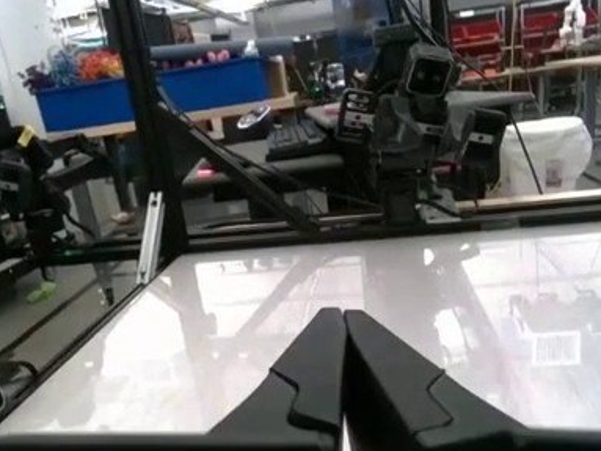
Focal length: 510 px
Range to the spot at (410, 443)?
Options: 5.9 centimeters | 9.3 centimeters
5.9 centimeters
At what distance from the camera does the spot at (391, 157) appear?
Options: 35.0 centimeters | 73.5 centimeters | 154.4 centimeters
73.5 centimeters
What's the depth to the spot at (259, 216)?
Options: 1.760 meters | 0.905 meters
0.905 meters
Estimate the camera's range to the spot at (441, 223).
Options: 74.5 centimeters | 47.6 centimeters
74.5 centimeters
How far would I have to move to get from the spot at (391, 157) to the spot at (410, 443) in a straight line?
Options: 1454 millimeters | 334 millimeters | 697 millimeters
697 millimeters
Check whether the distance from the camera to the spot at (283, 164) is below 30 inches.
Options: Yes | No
No
